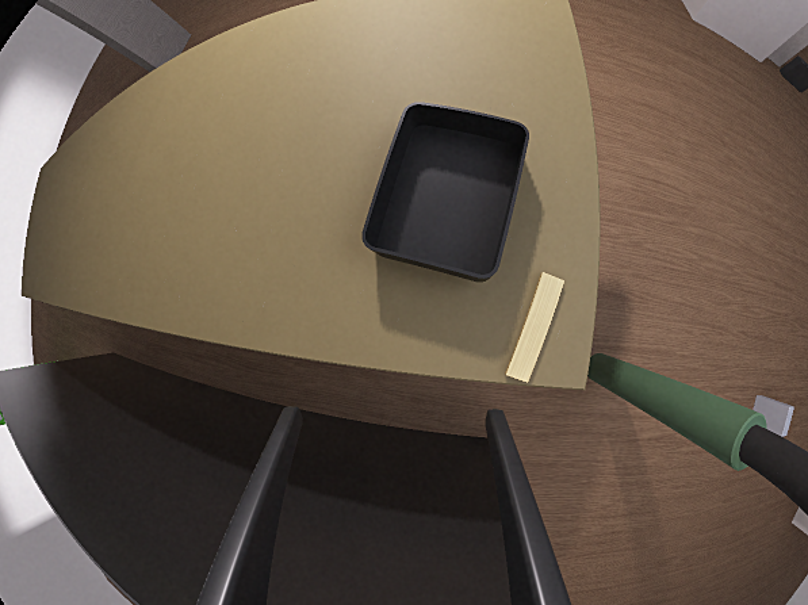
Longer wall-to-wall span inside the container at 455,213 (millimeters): 155
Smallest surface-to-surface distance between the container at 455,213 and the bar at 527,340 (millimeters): 46
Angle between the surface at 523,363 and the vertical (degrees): 90
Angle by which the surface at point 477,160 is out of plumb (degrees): 90
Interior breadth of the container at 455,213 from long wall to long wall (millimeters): 119
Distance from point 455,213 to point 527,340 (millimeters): 145
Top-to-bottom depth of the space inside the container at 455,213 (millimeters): 41
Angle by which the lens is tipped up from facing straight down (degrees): 10
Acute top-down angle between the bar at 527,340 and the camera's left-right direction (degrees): 71
